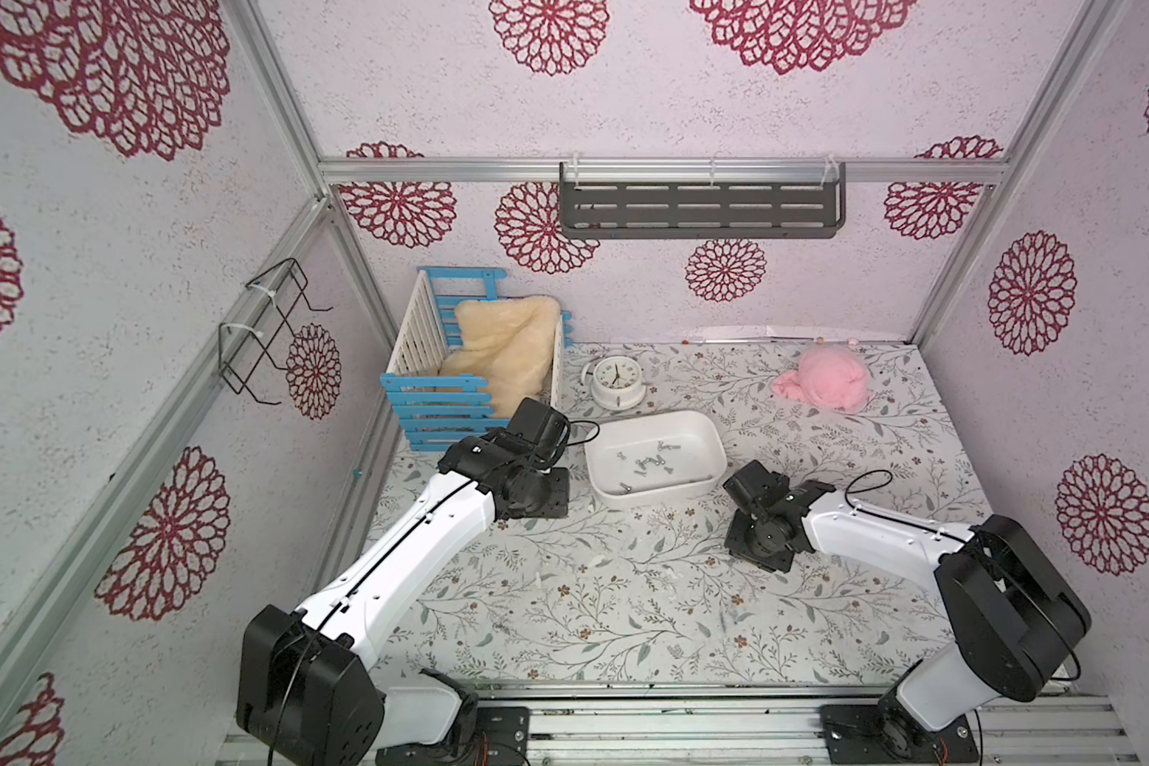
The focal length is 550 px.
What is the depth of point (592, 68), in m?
0.846
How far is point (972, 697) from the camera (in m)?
0.543
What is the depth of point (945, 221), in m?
1.056
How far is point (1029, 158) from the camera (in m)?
0.913
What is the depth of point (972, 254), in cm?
106.8
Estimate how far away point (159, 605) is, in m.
0.652
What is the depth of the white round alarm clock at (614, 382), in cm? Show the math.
Real size ≈ 12.4 cm
Edges: (584, 382), (644, 382)
Apparent size = 644 - 584 = 60 px
Depth = focal length * real size / apparent size = 550 * 12.4 / 60 = 113.7 cm
